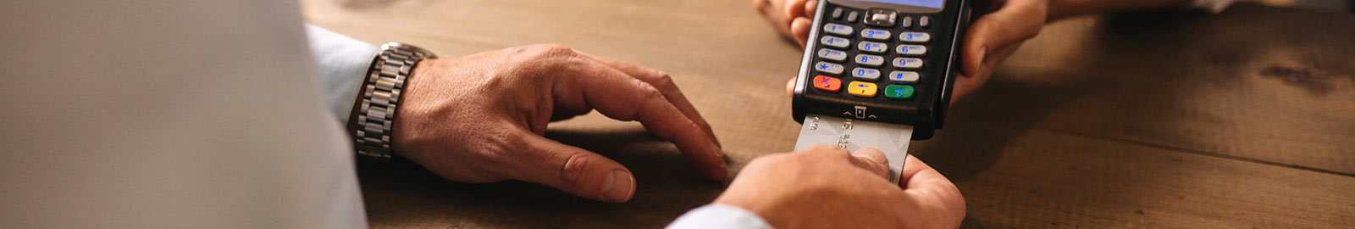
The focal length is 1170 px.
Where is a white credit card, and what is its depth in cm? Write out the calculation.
Pixel: (858, 137)
Edge pixels: (799, 127), (907, 148)
Size in pixels = √((907 - 799)² + (148 - 127)²) = 110 px
Real size ≈ 5.3 cm
Distance = focal length × real size / size in pixels = 1170 × 5.3 / 110 = 56.4 cm
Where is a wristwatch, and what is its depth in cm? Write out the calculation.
Pixel: (384, 97)
Edge pixels: (363, 154), (403, 43)
Size in pixels = √((403 - 363)² + (154 - 43)²) = 118 px
Real size ≈ 6.3 cm
Distance = focal length × real size / size in pixels = 1170 × 6.3 / 118 = 62.5 cm
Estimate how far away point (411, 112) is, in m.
0.609
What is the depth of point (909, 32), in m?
0.623
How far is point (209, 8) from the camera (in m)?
0.336
